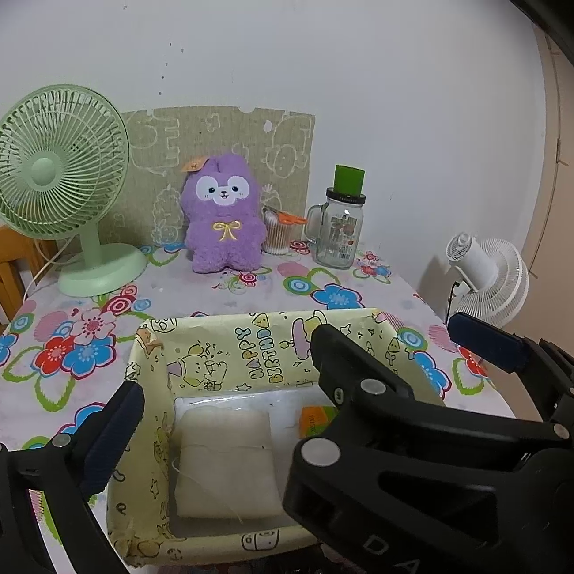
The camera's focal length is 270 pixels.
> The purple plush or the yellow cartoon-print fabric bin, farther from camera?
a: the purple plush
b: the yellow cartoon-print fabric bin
a
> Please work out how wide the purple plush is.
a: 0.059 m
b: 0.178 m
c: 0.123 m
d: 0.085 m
c
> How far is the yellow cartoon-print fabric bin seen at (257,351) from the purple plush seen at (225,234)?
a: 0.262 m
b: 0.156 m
a
